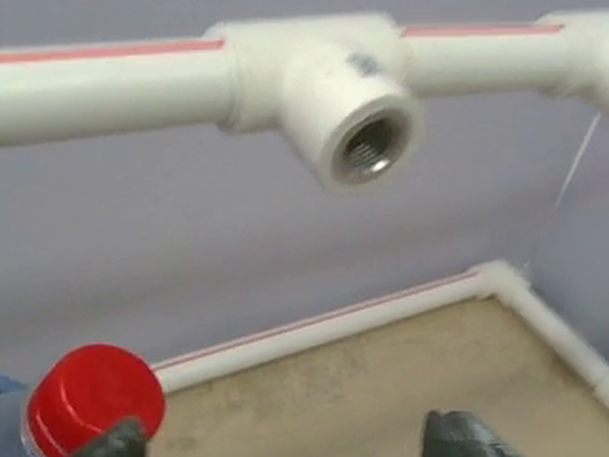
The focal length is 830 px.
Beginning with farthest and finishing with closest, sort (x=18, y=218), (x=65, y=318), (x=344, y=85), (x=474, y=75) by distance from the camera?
(x=65, y=318) > (x=18, y=218) > (x=474, y=75) > (x=344, y=85)

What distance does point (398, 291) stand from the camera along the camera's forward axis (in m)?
0.806

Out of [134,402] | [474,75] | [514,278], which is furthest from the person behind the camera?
[514,278]

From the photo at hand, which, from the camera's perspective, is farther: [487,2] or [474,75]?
[487,2]

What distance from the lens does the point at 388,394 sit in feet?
2.296

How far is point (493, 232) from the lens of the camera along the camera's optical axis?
837mm

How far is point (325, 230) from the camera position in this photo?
2.270 feet

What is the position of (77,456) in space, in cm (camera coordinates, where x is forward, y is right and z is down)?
(11.7, -3.2, 3.2)

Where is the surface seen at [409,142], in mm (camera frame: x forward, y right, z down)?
(258, 33, -26)

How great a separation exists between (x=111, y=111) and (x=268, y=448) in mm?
445

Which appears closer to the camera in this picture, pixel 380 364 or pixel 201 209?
pixel 201 209

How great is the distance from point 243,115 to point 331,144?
0.101 feet

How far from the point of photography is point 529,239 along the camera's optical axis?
891mm

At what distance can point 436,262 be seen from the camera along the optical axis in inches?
32.10

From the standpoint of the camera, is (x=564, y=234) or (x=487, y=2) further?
(x=564, y=234)

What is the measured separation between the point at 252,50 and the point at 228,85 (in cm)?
1.3

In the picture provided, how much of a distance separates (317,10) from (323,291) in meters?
0.276

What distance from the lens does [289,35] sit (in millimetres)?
257

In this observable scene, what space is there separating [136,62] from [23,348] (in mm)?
404

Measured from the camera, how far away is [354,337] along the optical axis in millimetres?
747

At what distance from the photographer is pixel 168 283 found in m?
0.628

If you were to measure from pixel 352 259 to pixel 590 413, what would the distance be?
259 millimetres

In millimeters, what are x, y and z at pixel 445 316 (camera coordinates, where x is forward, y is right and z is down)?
(797, 139, 86)
